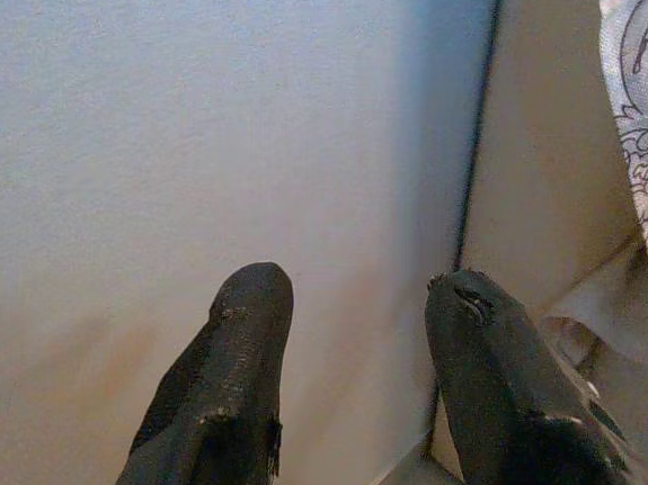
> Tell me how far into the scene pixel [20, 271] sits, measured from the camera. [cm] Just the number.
21.1
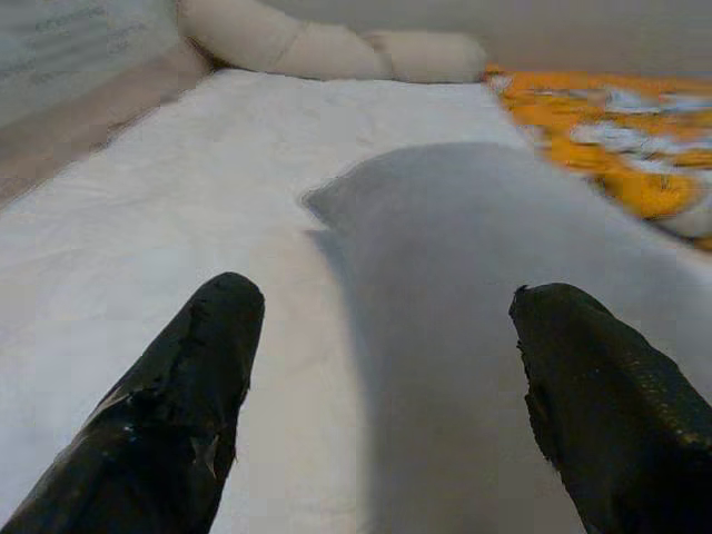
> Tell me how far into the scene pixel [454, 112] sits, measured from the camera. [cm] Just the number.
90.1
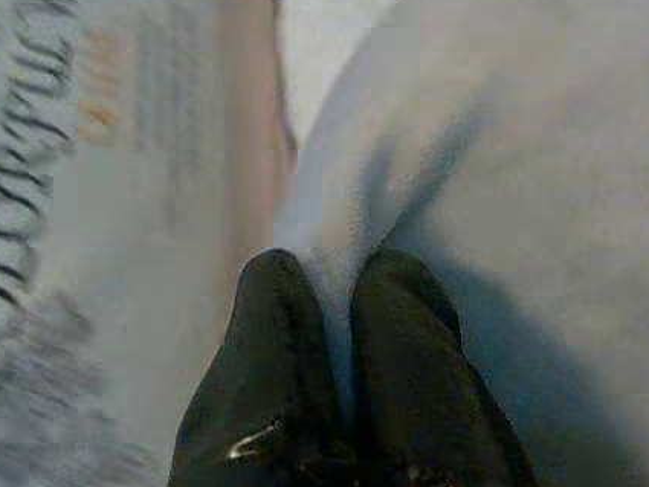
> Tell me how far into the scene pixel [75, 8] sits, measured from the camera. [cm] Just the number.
66.1
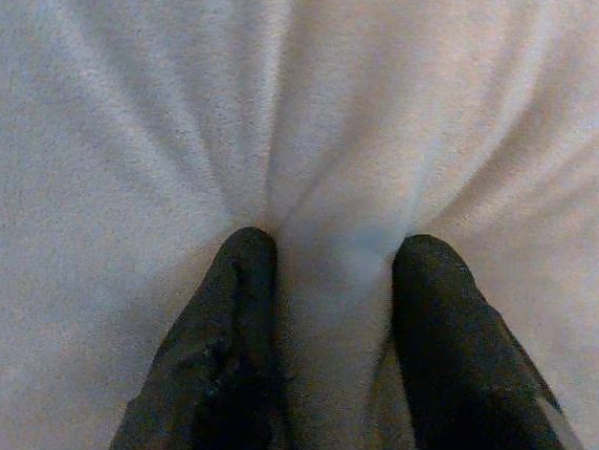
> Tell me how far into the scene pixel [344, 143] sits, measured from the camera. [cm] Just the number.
8.2
